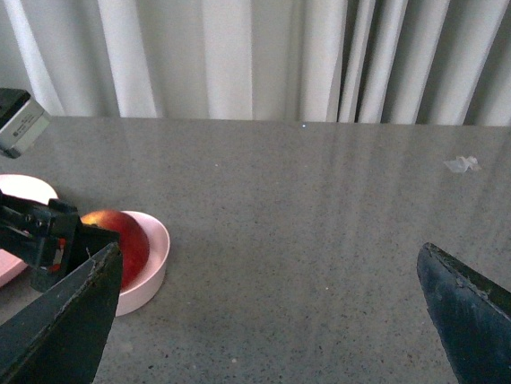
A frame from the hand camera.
<question>What lateral and vertical jog brings the TCP onto the line toward the bowl at x=147, y=283, in m?</question>
<answer>0.096 m to the left, 0.188 m down.</answer>
<question>What's the along-axis gap between the gripper tips and the bowl at x=147, y=283, in m?</question>
<answer>About 0.163 m.</answer>
<question>Is the apple positioned to the left or right of the gripper in this frame?</question>
<answer>Left.</answer>
<question>Measured only along the gripper's pointing direction, how far away from the fingertips is the apple, in m?</question>
<answer>About 0.197 m.</answer>
